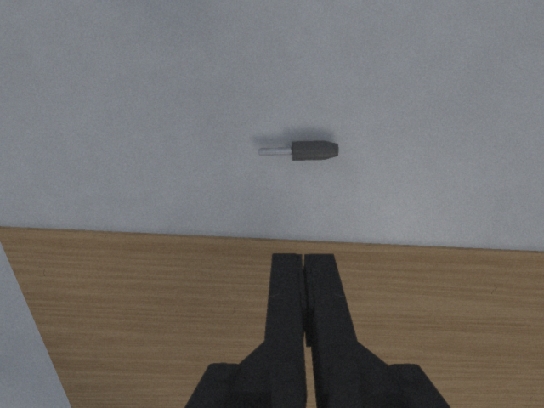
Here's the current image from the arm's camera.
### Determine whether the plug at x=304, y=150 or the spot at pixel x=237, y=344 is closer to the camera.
The plug at x=304, y=150

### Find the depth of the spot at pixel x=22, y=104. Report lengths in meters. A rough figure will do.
Approximately 0.19m

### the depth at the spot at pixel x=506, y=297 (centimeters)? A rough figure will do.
Approximately 28cm

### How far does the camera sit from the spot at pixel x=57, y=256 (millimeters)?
Approximately 248mm

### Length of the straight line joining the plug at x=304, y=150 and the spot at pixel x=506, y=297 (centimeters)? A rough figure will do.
Approximately 20cm

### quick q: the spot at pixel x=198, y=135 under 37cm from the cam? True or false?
True

